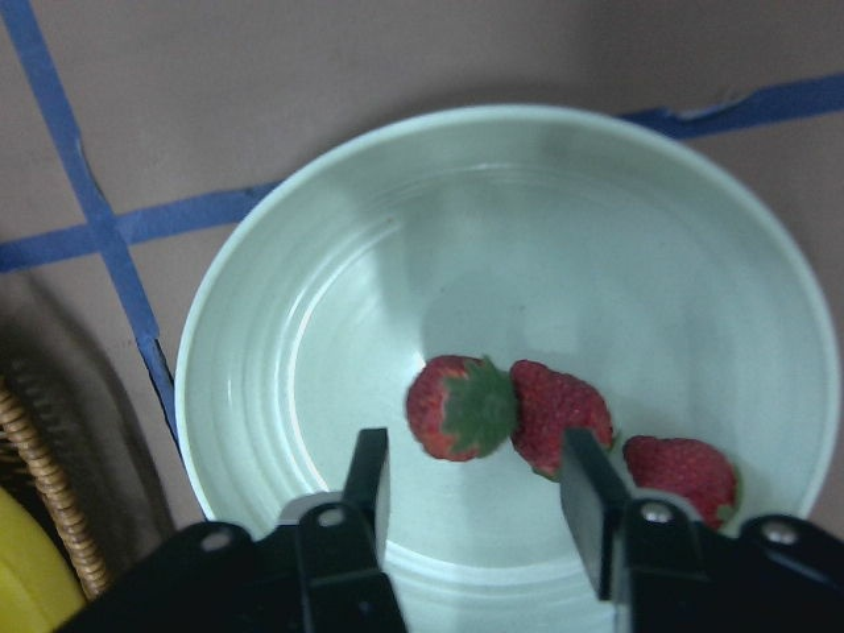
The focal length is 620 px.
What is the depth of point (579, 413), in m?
0.182
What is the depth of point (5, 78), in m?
0.180
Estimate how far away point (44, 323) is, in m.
0.212
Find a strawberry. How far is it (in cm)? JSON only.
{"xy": [462, 401], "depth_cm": 17.8}
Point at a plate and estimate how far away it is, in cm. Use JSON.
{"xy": [563, 238], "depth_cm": 17.8}
